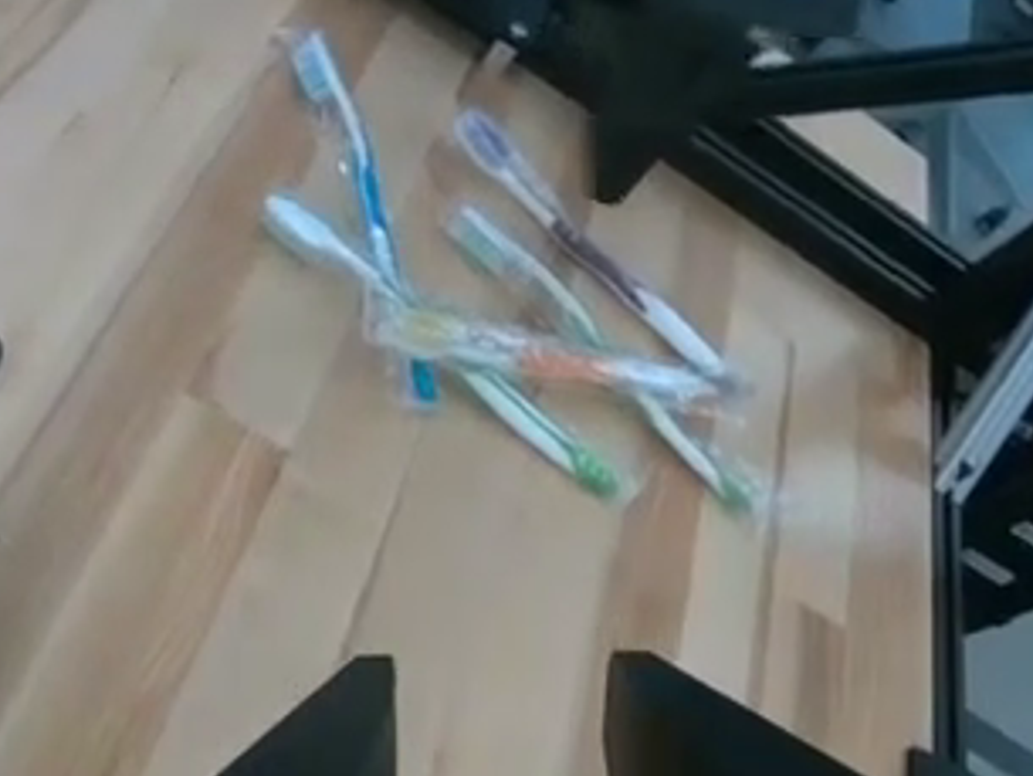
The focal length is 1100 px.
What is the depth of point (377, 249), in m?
0.459
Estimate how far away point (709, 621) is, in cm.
46.0
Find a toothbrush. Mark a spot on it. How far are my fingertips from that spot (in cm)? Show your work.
Where the fingertips would meet: pixel (515, 687), depth ~ 11.0 cm
Toothbrush: pixel (486, 144), depth ~ 52.8 cm
Ahead = object depth - fingertip depth = 52.8 - 11.0 = 41.8 cm
Right of the fingertips ~ 2.5 cm
Down from the fingertips ~ -18.8 cm
Straight-line distance = sqrt(ahead**2 + right**2 + down**2) = sqrt(41.8**2 + 2.5**2 + (-18.8)**2) = 45.9 cm
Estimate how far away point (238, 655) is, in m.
0.355
